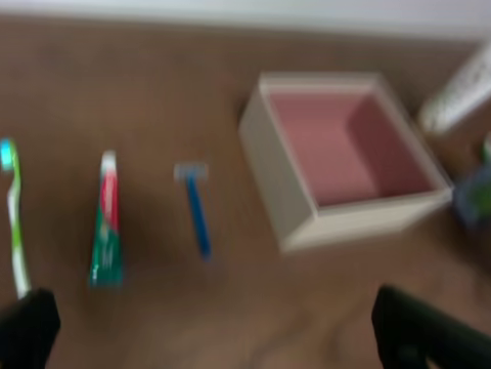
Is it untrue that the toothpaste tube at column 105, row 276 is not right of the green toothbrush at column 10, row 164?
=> yes
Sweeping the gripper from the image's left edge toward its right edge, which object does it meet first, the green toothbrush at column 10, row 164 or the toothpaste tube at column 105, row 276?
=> the green toothbrush
